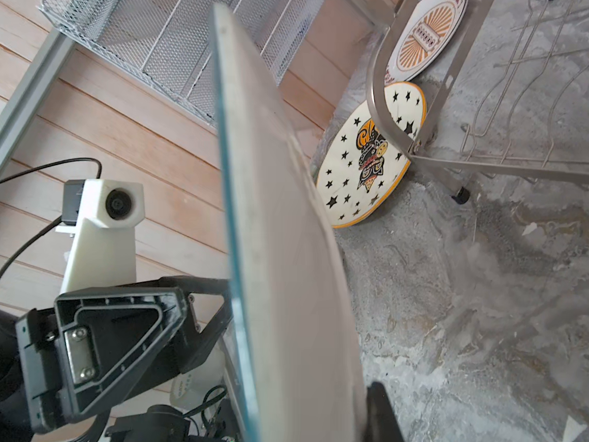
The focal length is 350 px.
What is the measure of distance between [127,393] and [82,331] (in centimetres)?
4.2

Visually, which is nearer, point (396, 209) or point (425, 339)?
point (425, 339)

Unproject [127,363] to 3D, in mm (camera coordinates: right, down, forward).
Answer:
(-89, 72, 208)

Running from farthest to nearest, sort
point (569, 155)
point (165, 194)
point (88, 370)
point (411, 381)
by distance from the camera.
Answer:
point (165, 194)
point (411, 381)
point (569, 155)
point (88, 370)

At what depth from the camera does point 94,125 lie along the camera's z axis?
25.05 inches

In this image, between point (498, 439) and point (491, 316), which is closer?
point (498, 439)

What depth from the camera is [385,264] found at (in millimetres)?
387

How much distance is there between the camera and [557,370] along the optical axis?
0.676ft

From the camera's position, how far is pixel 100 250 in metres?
0.263

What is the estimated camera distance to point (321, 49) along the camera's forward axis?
735 millimetres

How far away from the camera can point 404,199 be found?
1.323 ft

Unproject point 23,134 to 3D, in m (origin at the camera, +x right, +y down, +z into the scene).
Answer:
(-0.408, -0.127, 0.591)

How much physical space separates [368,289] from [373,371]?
0.277ft

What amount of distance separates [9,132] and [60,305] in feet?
1.593

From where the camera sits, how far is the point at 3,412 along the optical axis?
0.928ft

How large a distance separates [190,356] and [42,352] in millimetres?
81

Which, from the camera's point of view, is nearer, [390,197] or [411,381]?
[411,381]

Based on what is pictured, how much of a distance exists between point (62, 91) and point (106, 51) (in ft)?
0.335

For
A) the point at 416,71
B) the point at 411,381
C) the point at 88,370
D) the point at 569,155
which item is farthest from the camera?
the point at 416,71

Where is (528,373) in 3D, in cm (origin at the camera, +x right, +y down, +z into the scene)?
(16.1, 9.8, 22.0)

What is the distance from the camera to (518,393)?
0.222 meters

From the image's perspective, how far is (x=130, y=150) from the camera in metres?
0.663

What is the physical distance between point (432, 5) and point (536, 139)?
0.345 metres
